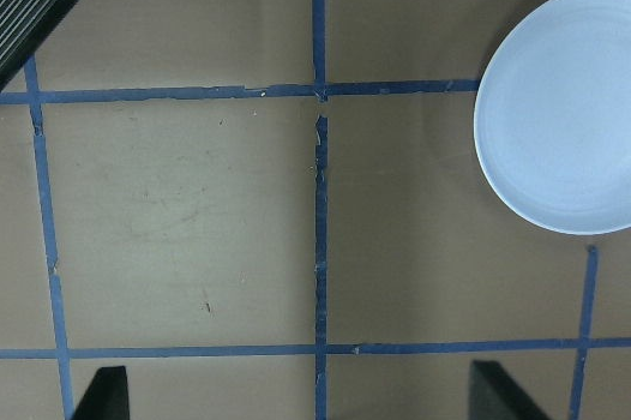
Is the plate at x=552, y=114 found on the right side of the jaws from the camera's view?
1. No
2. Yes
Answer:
2
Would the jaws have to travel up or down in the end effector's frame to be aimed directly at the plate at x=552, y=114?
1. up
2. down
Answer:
1
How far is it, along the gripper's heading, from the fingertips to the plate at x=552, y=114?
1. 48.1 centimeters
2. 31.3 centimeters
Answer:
2
